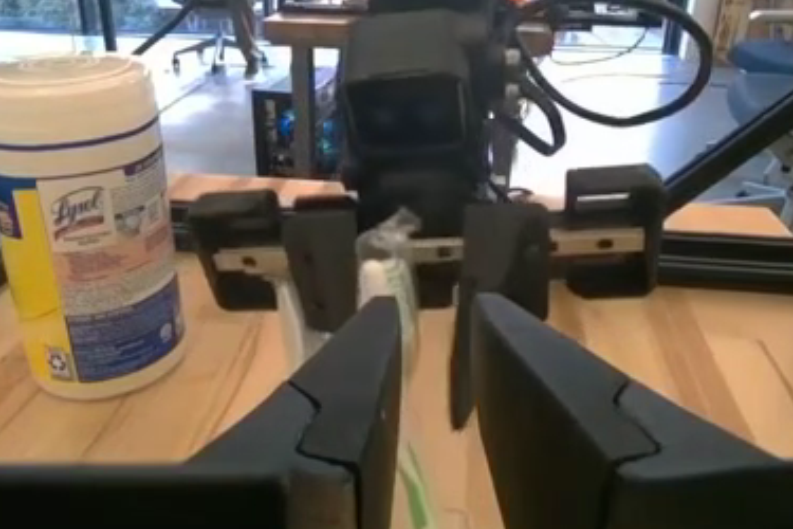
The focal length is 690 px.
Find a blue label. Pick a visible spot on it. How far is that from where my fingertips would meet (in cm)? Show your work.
Where the fingertips would meet: at (442, 321), depth ≈ 11.0 cm
Blue label: at (123, 339), depth ≈ 44.9 cm
Forward = object depth − fingertip depth = 44.9 − 11.0 = 33.9 cm
Right of the fingertips ≈ -17.7 cm
Down from the fingertips ≈ 7.2 cm
Total distance = √(forward² + right² + down²) = √(33.9² + (-17.7)² + 7.2²) = 38.9 cm
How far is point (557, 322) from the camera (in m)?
0.55
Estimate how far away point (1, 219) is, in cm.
41.2
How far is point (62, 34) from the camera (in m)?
4.79
